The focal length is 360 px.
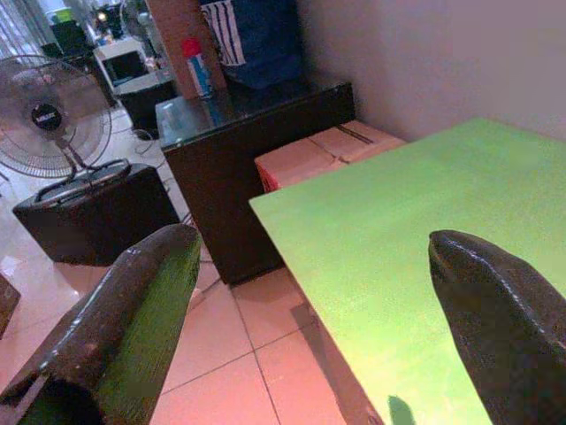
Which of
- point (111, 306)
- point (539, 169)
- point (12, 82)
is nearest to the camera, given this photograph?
point (111, 306)

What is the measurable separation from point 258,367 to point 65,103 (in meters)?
1.092

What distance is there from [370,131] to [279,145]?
0.762ft

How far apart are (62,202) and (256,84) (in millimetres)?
806

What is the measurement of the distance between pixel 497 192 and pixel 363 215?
17.6 centimetres

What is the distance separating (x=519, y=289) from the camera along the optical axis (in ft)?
0.229

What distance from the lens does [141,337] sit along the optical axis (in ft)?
0.224

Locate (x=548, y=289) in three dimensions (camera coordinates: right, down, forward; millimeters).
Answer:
(51, 14, 70)

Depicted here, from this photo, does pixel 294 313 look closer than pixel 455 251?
No

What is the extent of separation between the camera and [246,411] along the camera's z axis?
2.778 feet

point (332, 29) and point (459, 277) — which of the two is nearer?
point (459, 277)

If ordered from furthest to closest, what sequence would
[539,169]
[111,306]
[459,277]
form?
[539,169], [459,277], [111,306]

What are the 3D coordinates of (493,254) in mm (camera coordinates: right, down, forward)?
(47, 9, 81)

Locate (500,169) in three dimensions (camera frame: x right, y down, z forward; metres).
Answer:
(0.305, -0.064, 0.508)

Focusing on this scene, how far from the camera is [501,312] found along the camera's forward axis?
7.1 cm

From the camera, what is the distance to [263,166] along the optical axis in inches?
34.66

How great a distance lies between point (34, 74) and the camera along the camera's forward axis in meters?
1.167

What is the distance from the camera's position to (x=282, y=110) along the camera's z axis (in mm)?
906

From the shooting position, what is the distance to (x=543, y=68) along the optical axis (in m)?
0.502

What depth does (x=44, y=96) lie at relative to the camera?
1.199m

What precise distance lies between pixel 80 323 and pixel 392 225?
429 mm

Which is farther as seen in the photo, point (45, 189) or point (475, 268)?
point (45, 189)

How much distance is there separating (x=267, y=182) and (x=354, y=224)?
458mm
